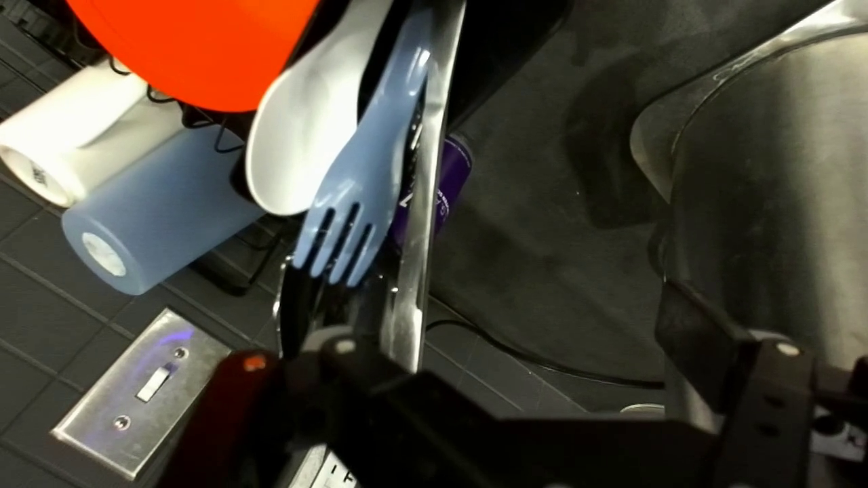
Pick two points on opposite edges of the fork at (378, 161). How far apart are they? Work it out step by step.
True size ≈ 8.3 cm
Edges: (321, 276), (427, 64)
Size in pixels = √((427 - 321)² + (276 - 64)²) = 237 px
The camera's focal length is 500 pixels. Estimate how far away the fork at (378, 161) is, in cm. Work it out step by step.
Distance from the camera = focal length · true size / size in pixels = 500 · 8.3 / 237 = 17.5 cm
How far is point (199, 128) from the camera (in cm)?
38.1
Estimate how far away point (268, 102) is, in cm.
15.2
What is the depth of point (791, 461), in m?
0.075
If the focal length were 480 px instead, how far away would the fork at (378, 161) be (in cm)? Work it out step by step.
Distance from the camera = focal length · true size / size in pixels = 480 · 8.3 / 237 = 16.8 cm
